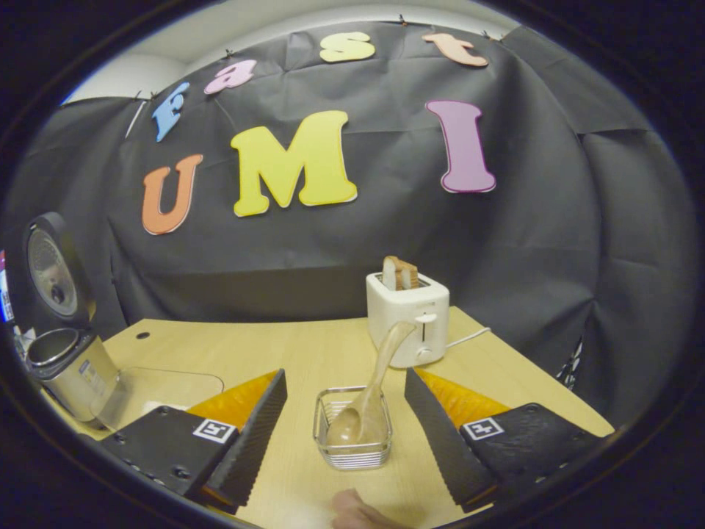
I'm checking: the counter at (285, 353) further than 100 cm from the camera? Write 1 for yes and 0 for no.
0

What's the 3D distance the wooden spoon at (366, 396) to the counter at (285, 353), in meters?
0.337 m

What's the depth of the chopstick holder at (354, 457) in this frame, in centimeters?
15.4 cm

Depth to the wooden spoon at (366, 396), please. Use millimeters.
203 mm

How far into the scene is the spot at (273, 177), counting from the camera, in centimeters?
59.6 cm

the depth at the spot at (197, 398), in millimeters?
292 mm

